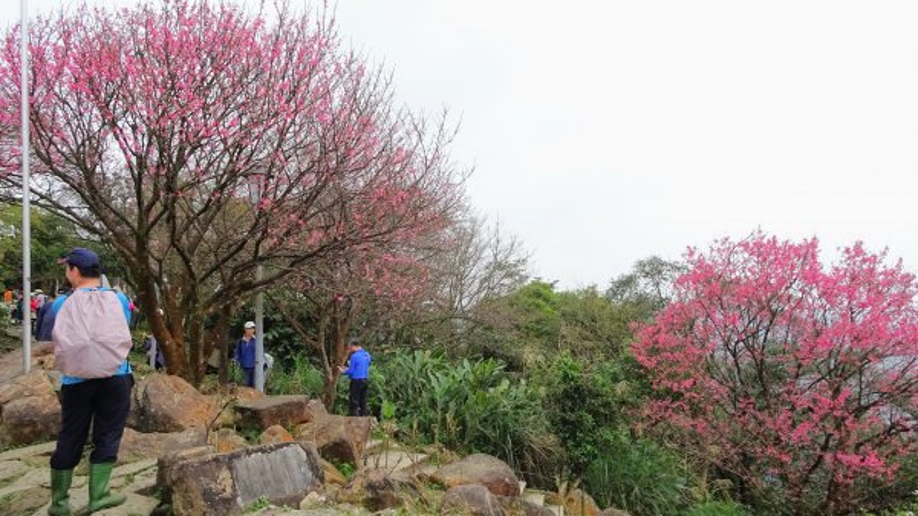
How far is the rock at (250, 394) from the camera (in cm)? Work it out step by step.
Edge pixels: (232, 393), (264, 393)
Actual span ≈ 38.7 cm
Span in pixels = 264 - 232 = 32 px
Focal length ≈ 650 px
Depth = focal length · actual span / span in pixels = 650 · 38.7 / 32 = 786.1 cm
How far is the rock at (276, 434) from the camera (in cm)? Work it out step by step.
Edge pixels: (259, 440), (293, 436)
Actual span ≈ 31.4 cm
Span in pixels = √((293 - 259)² + (440 - 436)²) = 34 px
Depth = focal length · actual span / span in pixels = 650 · 31.4 / 34 = 600.3 cm
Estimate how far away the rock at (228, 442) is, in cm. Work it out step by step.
Edge pixels: (210, 442), (248, 442)
Actual span ≈ 32.9 cm
Span in pixels = 248 - 210 = 38 px
Depth = focal length · actual span / span in pixels = 650 · 32.9 / 38 = 562.8 cm
